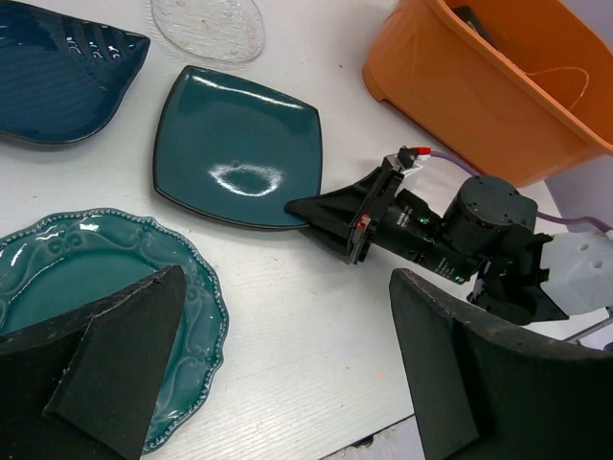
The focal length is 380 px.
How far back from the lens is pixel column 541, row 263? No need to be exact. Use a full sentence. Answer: Measured from the camera, pixel column 541, row 263 is 34cm away.
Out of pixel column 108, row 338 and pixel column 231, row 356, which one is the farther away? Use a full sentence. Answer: When pixel column 108, row 338 and pixel column 231, row 356 are compared by camera distance, the farther is pixel column 231, row 356.
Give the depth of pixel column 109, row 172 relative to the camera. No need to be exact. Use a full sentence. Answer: Judging by eye, pixel column 109, row 172 is 37cm from the camera.
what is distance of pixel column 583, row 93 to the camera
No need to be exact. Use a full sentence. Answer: From the viewpoint of this photo, pixel column 583, row 93 is 64cm away.
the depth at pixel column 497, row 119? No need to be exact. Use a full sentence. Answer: In this image, the depth of pixel column 497, row 119 is roughly 50cm.
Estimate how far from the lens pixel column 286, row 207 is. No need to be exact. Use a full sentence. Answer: Pixel column 286, row 207 is at a depth of 41cm.
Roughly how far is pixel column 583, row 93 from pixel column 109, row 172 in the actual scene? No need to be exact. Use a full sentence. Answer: A string stretched from pixel column 583, row 93 to pixel column 109, row 172 would measure 75cm.
